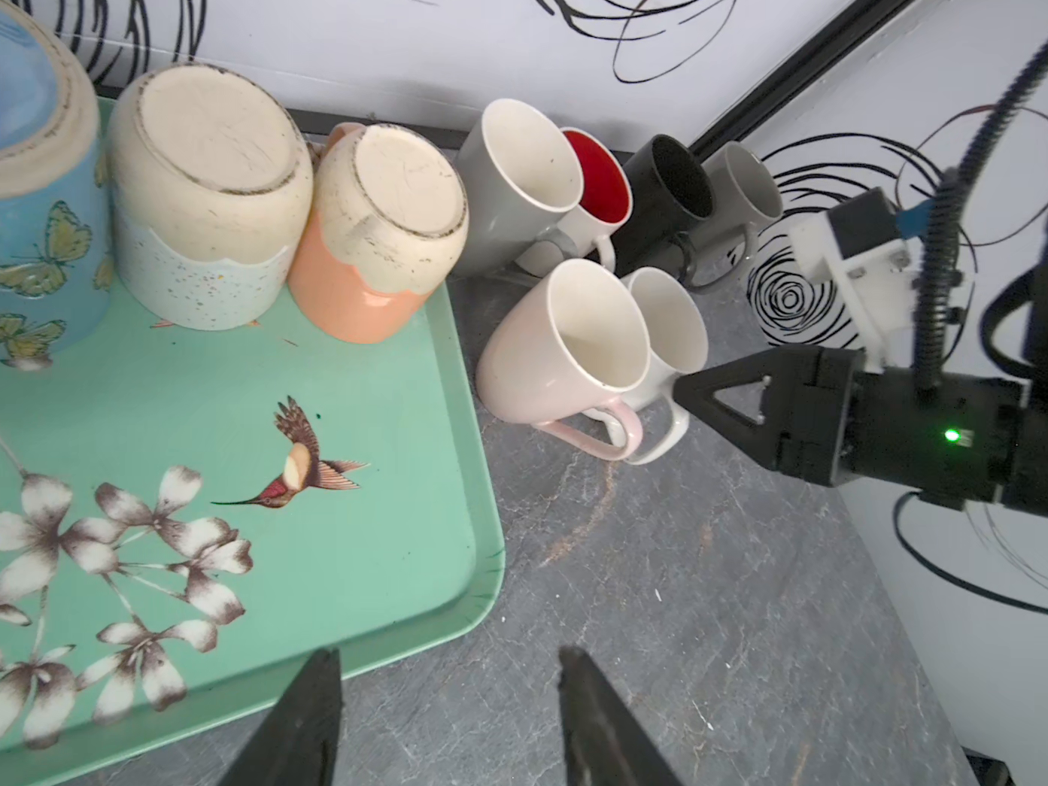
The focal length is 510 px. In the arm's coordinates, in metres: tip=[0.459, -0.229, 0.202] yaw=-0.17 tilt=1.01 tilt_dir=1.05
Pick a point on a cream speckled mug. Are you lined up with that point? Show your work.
Cream speckled mug: pixel (203, 195)
Going straight down, the gripper lands at: (262, 651)
Gap right in the image ≈ -0.065 m
Gap up in the image ≈ 0.158 m
Image right, in the arm's axes = (cos(yaw), sin(yaw)) = (cos(-0.17), sin(-0.17)) = (0.986, -0.169)
Image up, in the arm's axes = (-sin(yaw), cos(yaw)) = (0.169, 0.986)
Move = gap right * image right + gap up * image up = -0.065 * (0.986, -0.169) + 0.158 * (0.169, 0.986) = (-0.037, 0.167) m
Target = tip + move = (0.459, -0.229) + (-0.037, 0.167) = (0.422, -0.062) m
Length of the move = sqrt((-0.037)^2 + 0.167^2) = 0.171 m
Lined up (within 0.02 m)? 0.171 >= 0.02, so no
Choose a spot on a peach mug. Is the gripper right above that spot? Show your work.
Peach mug: pixel (384, 235)
Going straight down, the gripper lands at: (262, 651)
Gap right in the image ≈ 0.015 m
Gap up in the image ≈ 0.174 m
Image right, in the arm's axes = (cos(yaw), sin(yaw)) = (cos(-0.17), sin(-0.17)) = (0.986, -0.169)
Image up, in the arm's axes = (-sin(yaw), cos(yaw)) = (0.169, 0.986)
Move = gap right * image right + gap up * image up = 0.015 * (0.986, -0.169) + 0.174 * (0.169, 0.986) = (0.044, 0.169) m
Target = tip + move = (0.459, -0.229) + (0.044, 0.169) = (0.503, -0.060) m
Length of the move = sqrt(0.044^2 + 0.169^2) = 0.175 m
Lined up (within 0.02 m)? 0.175 >= 0.02, so no
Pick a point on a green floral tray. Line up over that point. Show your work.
Green floral tray: pixel (281, 392)
Going straight down, the gripper lands at: (262, 651)
Gap right in the image ≈ -0.008 m, ignoring height (the point only appears right of the landing spot because of the viewpoint)
Gap up in the image ≈ 0.125 m
Image right, in the arm's axes = (cos(yaw), sin(yaw)) = (cos(-0.17), sin(-0.17)) = (0.986, -0.169)
Image up, in the arm's axes = (-sin(yaw), cos(yaw)) = (0.169, 0.986)
Move = gap right * image right + gap up * image up = -0.008 * (0.986, -0.169) + 0.125 * (0.169, 0.986) = (0.013, 0.125) m
Target = tip + move = (0.459, -0.229) + (0.013, 0.125) = (0.472, -0.104) m
Length of the move = sqrt(0.013^2 + 0.125^2) = 0.126 m
Lined up before moving (within 0.02 m)? 0.126 >= 0.02, so no
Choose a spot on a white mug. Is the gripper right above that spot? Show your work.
White mug: pixel (664, 328)
Going straight down, the gripper lands at: (262, 651)
Gap right in the image ≈ 0.254 m
Gap up in the image ≈ 0.205 m
Image right, in the arm's axes = (cos(yaw), sin(yaw)) = (cos(-0.17), sin(-0.17)) = (0.986, -0.169)
Image up, in the arm's axes = (-sin(yaw), cos(yaw)) = (0.169, 0.986)
Move = gap right * image right + gap up * image up = 0.254 * (0.986, -0.169) + 0.205 * (0.169, 0.986) = (0.285, 0.159) m
Target = tip + move = (0.459, -0.229) + (0.285, 0.159) = (0.744, -0.070) m
Length of the move = sqrt(0.285^2 + 0.159^2) = 0.326 m
Lined up (within 0.02 m)? 0.326 >= 0.02, so no
